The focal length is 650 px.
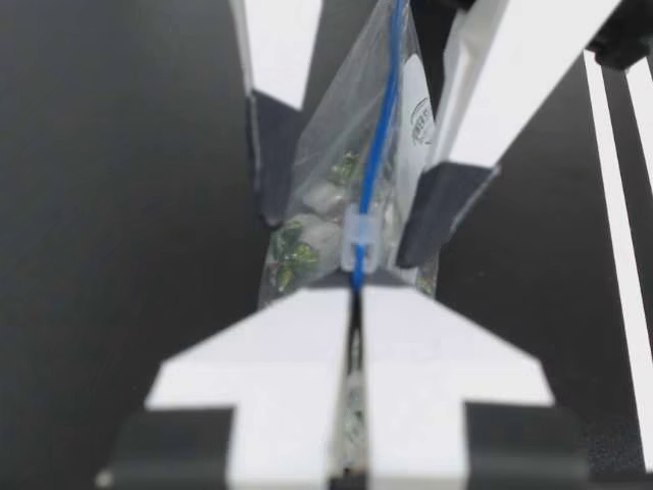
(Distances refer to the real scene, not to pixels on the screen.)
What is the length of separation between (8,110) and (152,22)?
119mm

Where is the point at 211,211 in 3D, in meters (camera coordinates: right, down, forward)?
(-0.070, -0.015, 0.339)

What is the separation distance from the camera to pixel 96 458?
0.253 meters

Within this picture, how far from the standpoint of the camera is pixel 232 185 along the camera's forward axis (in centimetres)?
35.3

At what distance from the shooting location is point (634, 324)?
314mm

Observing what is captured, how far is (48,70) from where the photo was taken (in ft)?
1.325

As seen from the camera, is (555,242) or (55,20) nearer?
(555,242)

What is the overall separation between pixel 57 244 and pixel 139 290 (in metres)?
0.051

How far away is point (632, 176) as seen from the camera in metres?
0.382

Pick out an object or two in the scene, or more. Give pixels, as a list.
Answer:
- pale slider [357, 236]

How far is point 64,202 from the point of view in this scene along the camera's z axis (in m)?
0.336

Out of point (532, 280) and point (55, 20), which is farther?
point (55, 20)

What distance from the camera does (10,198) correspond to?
13.18 inches

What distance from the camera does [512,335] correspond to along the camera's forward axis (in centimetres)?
30.4

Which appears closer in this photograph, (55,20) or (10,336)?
(10,336)

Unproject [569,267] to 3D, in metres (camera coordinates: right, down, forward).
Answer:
(0.114, 0.014, 0.333)

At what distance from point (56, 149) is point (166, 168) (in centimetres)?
6.3

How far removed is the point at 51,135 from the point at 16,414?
17.1 centimetres
